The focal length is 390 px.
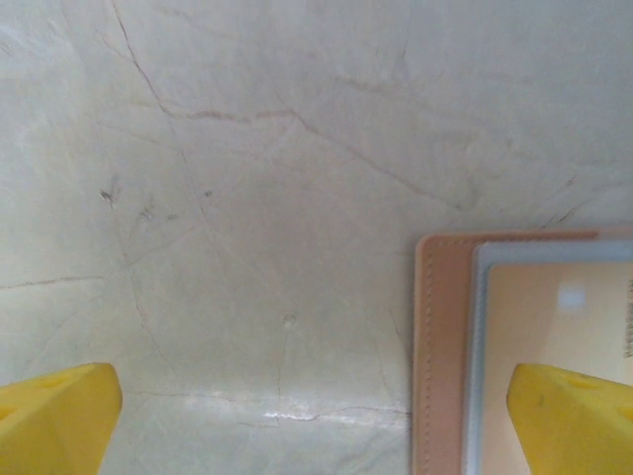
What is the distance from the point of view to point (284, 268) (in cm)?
11.5

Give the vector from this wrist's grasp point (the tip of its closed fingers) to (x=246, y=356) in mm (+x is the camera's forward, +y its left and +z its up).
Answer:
(22, 20, 0)

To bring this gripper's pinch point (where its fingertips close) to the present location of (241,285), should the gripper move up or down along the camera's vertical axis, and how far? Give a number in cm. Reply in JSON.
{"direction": "up", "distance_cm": 2.2}

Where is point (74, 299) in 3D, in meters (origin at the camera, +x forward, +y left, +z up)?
(0.108, 0.066, -0.017)

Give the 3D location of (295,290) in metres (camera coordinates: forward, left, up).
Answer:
(0.115, 0.005, -0.015)

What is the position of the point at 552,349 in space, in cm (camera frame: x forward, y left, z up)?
(12.4, -7.8, -3.6)

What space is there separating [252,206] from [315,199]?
18 millimetres

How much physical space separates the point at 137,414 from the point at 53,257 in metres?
0.05

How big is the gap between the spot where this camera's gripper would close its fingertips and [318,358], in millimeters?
25

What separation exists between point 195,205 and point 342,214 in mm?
43

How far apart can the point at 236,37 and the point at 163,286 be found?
0.07 m

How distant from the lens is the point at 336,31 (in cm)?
11.1

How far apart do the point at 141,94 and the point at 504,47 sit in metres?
0.11

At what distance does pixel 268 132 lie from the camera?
111 mm

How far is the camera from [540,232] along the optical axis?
123 millimetres

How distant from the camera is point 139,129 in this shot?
106 mm

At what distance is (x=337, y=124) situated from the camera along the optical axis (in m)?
0.11

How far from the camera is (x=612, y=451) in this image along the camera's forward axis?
63 millimetres

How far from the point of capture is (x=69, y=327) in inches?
4.25

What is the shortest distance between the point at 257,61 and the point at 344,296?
0.237 feet

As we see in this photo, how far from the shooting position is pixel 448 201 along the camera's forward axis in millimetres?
119

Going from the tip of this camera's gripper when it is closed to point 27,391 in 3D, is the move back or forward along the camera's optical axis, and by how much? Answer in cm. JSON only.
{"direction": "back", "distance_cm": 1.8}
